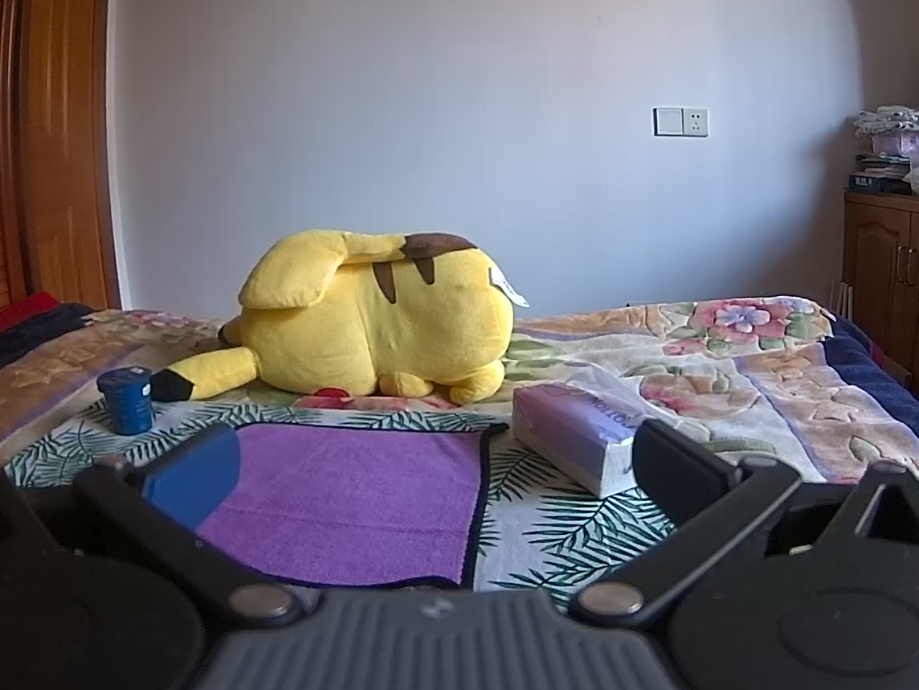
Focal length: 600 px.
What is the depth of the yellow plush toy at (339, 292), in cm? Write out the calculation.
Physical size: about 20.3 cm
Edges: (338, 389), (340, 232)
Apparent size = sqrt((340 - 338)^2 + (389 - 232)^2) = 157 px
Distance from the camera = focal length * physical size / apparent size = 600 * 20.3 / 157 = 77.6 cm
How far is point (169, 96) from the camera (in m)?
1.73
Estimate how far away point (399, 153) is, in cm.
167.2
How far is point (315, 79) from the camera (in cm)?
166.0
